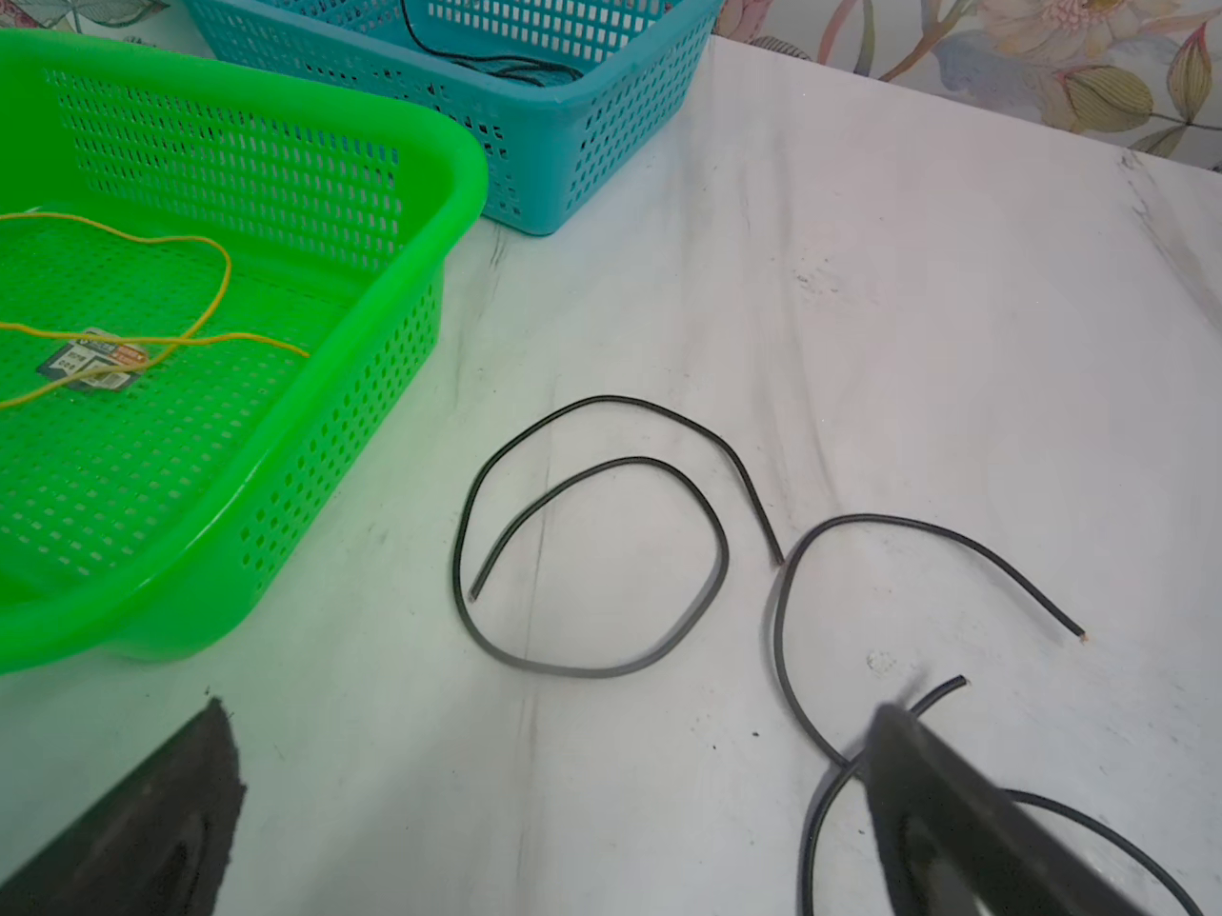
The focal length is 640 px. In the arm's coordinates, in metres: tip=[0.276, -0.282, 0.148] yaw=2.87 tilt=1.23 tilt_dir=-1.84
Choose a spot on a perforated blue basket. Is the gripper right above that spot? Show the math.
Perforated blue basket: at (541, 171)
Where the gripper would land: (559, 890)
Gap right in the picture ~ -0.005 m
Gap up in the picture ~ 0.286 m
Picture right, in the arm's axes = (cos(yaw), sin(yaw)) = (cos(2.87), sin(2.87)) = (-0.963, 0.268)
Picture up, in the arm's axes = (-sin(yaw), cos(yaw)) = (-0.268, -0.963)
Move = gap right * picture right + gap up * picture up = -0.005 * (-0.963, 0.268) + 0.286 * (-0.268, -0.963) = (-0.072, -0.277) m
Target = tip + move = (0.276, -0.282) + (-0.072, -0.277) = (0.204, -0.559) m
Length of the move = sqrt((-0.072)**2 + (-0.277)**2) = 0.286 m
Lined up (within 0.02 m)? 0.286 >= 0.02, so no
